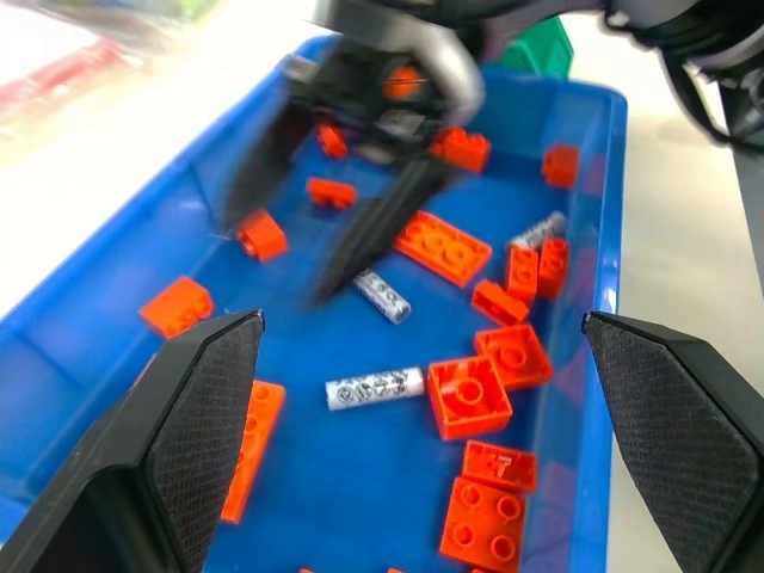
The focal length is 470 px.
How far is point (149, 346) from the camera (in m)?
0.243
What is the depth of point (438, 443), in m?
0.214
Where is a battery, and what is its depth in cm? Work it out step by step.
Position in the image: (349, 393)
Endpoints: (327, 396), (422, 379)
Span in pixels = √((422 − 327)² + (396 − 379)²) = 97 px
Actual span ≈ 4.5 cm
Depth = focal length × actual span / span in pixels = 470 × 4.5 / 97 = 21.8 cm
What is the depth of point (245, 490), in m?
0.194
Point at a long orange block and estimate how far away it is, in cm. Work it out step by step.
Position in the image: (266, 399)
Endpoints: (236, 522), (270, 383)
Span in pixels = √((270 − 236)² + (522 − 383)²) = 143 px
Actual span ≈ 5.9 cm
Depth = focal length × actual span / span in pixels = 470 × 5.9 / 143 = 19.4 cm
